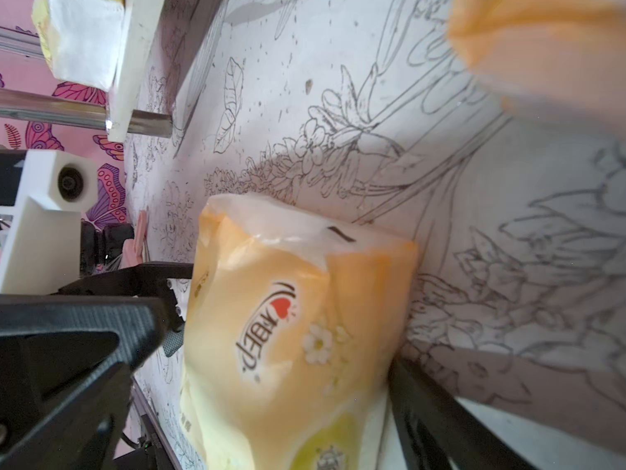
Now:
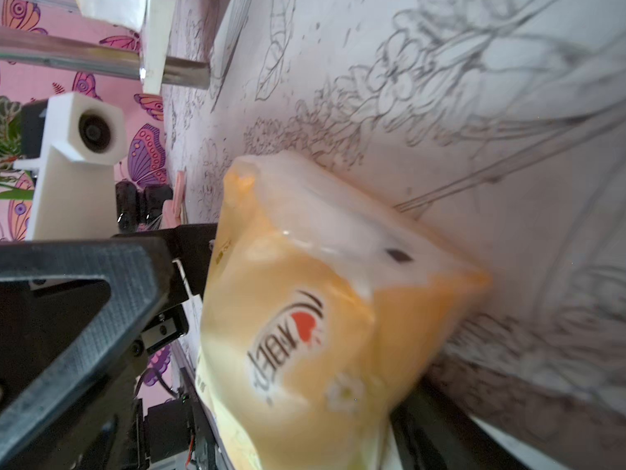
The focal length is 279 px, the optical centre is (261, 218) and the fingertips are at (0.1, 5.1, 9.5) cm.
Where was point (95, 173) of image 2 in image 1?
[66, 219]
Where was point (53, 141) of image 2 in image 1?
[30, 192]
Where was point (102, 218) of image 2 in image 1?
[66, 263]
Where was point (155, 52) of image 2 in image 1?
[122, 108]
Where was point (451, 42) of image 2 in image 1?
[341, 132]
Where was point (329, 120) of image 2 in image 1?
[271, 175]
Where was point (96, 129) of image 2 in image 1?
[71, 180]
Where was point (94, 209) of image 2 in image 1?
[61, 255]
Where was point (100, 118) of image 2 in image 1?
[76, 171]
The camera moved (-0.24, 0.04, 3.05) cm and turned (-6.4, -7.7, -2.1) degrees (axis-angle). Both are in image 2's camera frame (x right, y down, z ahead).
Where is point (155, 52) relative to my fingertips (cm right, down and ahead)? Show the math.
Same point in image 1: (122, 108)
Lens distortion: small, but non-square pixels can throw off triangulation
Estimated depth ≈ 22.9 cm
Right of the camera ≈ -8.7 cm
Down from the camera ≈ -12.7 cm
From the fingertips = (right, down, depth) - fingertips = (-8.7, -12.7, 22.9) - (0.1, 5.1, 9.5) = (-8.8, -17.8, 13.4) cm
If I closed now, would that point be between the fingertips? no
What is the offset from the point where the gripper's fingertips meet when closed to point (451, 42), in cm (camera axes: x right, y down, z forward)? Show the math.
Same point in image 1: (341, 132)
Lens distortion: small
Without the rotation = (341, 132) rotated by (6.4, 7.7, 2.1) degrees = (392, 95)
Shift in x = 392 - 451 = -59 px
Pixels from centre = 392 - 261 = 131 px
Depth = (focal length × move right - pixels from centre × move ahead) / shift = (279 × (-0.24) - 131 × 3.05) / (-59) = (-66.96 - 399.55) / (-59) = -466.51 / (-59) = 7.9 cm
Right of the camera ≈ 5.4 cm
Down from the camera ≈ -4.7 cm
From the fingertips = (right, down, depth) - fingertips = (5.4, -4.7, 7.9) - (0.1, 5.1, 9.5) = (5.3, -9.8, -1.6) cm
If I closed now, would that point be between the fingertips? no
